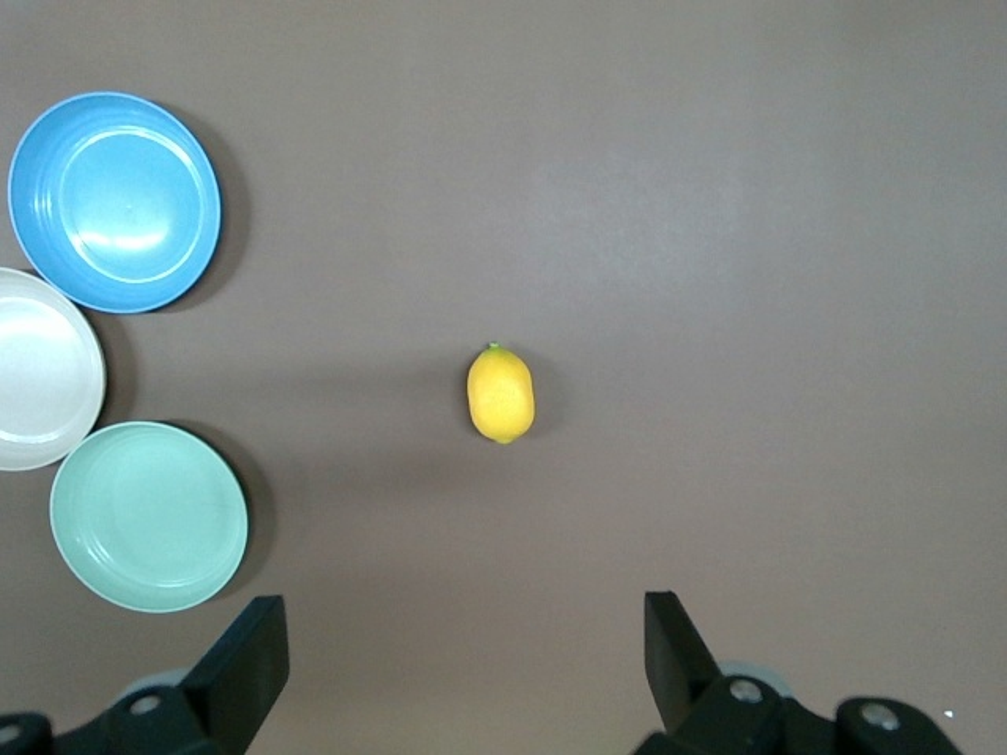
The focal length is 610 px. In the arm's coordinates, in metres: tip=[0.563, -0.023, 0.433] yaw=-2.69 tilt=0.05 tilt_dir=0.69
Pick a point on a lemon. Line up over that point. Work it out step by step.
Lemon: pixel (501, 397)
Going straight down, the gripper lands at: (511, 393)
Error right in the picture: about -0.008 m
Error up in the picture: about -0.004 m
Picture right, in the arm's axes = (cos(yaw), sin(yaw)) = (cos(-2.69), sin(-2.69)) = (-0.900, -0.436)
Picture up, in the arm's axes = (-sin(yaw), cos(yaw)) = (0.436, -0.900)
Move = error right * picture right + error up * picture up = -0.008 * (-0.900, -0.436) + (-0.004) * (0.436, -0.900) = (0.005, 0.007) m
Target = tip + move = (0.563, -0.023) + (0.005, 0.007) = (0.568, -0.016) m
Distance to move = sqrt(0.005^2 + 0.007^2) = 0.009 m
Lined up already (within 0.02 m)? 0.009 < 0.02, so yes
